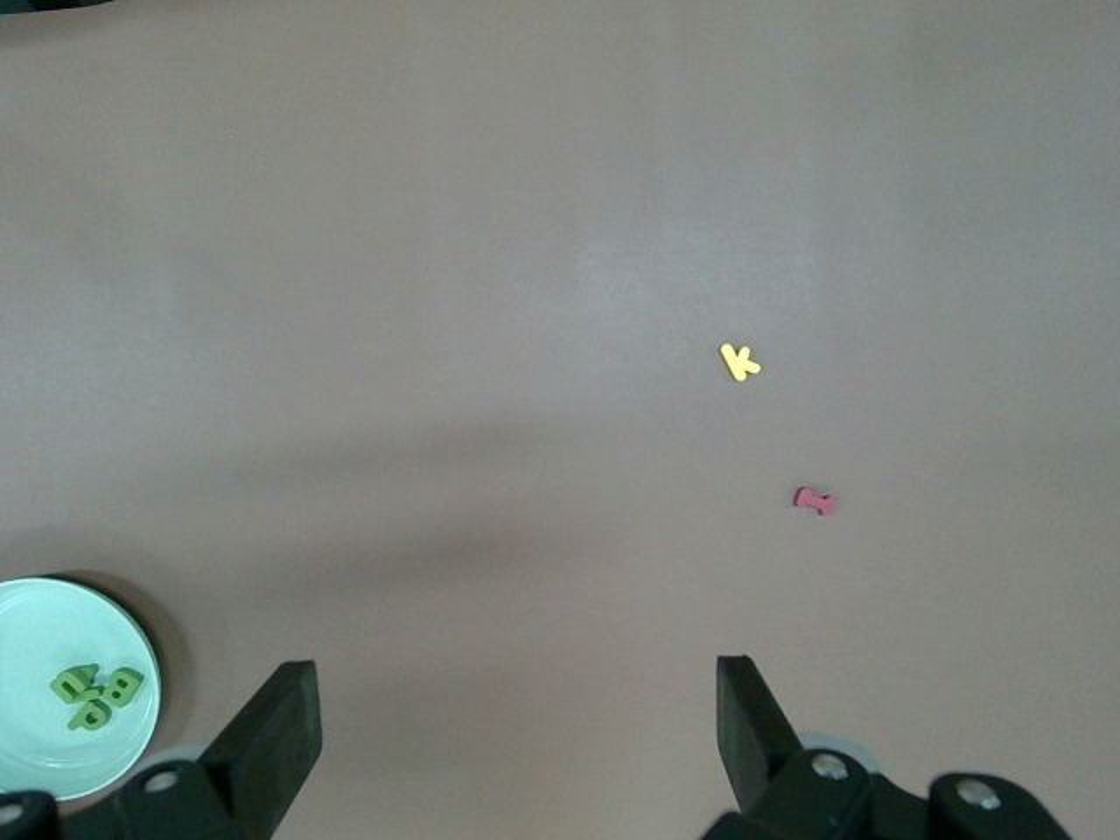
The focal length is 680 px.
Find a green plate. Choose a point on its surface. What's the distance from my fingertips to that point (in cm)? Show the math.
Where the fingertips would meet: pixel (518, 669), depth ~ 16.4 cm
Green plate: pixel (60, 625), depth ~ 58.6 cm
Forward = object depth - fingertip depth = 58.6 - 16.4 = 42.2 cm
Right of the fingertips ~ -42.9 cm
Down from the fingertips ~ 11.7 cm
Total distance = sqrt(forward**2 + right**2 + down**2) = sqrt(42.2**2 + (-42.9)**2 + 11.7**2) = 61.3 cm
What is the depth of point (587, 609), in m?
0.592
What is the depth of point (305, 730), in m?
0.142
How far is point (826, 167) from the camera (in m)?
0.555
